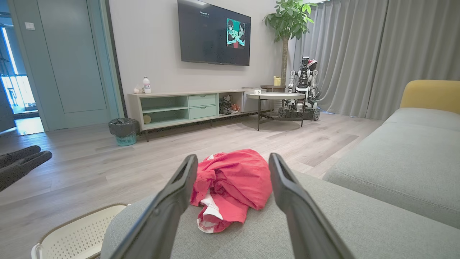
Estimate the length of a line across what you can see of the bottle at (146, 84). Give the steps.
Physical span ~ 19.2 cm
Endpoints: (145, 75), (147, 93)
Span in the image = sqrt((147 - 145)**2 + (93 - 75)**2) = 18 px
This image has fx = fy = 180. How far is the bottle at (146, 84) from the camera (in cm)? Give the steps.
Distance from the camera = focal length * physical span / span in the image = 180 * 19.2 / 18 = 192.0 cm
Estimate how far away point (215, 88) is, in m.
2.774
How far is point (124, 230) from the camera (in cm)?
35.2
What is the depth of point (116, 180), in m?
1.213
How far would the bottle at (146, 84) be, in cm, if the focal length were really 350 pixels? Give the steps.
Distance from the camera = focal length * physical span / span in the image = 350 * 19.2 / 18 = 373.3 cm
